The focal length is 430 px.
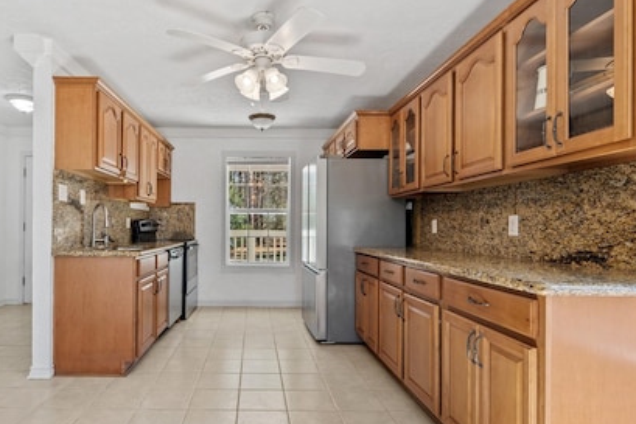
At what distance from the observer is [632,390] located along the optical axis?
5.13ft

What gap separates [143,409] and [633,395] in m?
2.31

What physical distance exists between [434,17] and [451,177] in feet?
3.32

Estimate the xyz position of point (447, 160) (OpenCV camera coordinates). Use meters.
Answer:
(0.82, -0.33, 3.01)

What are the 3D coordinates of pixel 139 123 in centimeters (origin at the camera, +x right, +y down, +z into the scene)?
(-181, -89, 410)

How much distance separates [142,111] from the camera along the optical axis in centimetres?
473

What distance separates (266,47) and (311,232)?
2.26 meters

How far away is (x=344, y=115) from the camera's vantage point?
17.3ft

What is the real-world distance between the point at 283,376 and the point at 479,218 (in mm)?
1832

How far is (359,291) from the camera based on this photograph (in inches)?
156

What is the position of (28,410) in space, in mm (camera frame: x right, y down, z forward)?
(-1725, 1188, 2280)

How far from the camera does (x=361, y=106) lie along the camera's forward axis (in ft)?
16.1

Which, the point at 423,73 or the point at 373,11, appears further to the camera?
the point at 423,73

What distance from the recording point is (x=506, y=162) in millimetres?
2392

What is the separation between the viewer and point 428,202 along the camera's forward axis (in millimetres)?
4175

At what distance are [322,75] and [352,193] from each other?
1108 mm

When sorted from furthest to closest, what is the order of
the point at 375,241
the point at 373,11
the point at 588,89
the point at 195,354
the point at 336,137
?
1. the point at 336,137
2. the point at 375,241
3. the point at 195,354
4. the point at 373,11
5. the point at 588,89

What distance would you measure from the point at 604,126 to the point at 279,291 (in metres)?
4.55

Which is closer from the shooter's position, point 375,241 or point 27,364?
point 27,364

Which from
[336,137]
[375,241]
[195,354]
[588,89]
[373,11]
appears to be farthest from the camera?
[336,137]

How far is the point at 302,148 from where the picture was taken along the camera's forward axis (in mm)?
5910

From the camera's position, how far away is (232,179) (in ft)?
19.1
